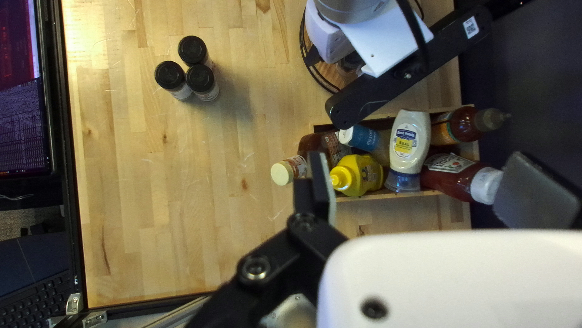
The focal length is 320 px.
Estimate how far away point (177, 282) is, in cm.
60.5
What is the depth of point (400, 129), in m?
0.522
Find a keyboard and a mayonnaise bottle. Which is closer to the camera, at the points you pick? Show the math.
Keyboard: at (33, 304), depth ≈ 74.6 cm
Mayonnaise bottle: at (411, 128), depth ≈ 50.9 cm
Compare the depths: 50.9 < 74.6
Closer: mayonnaise bottle
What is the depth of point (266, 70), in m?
0.623
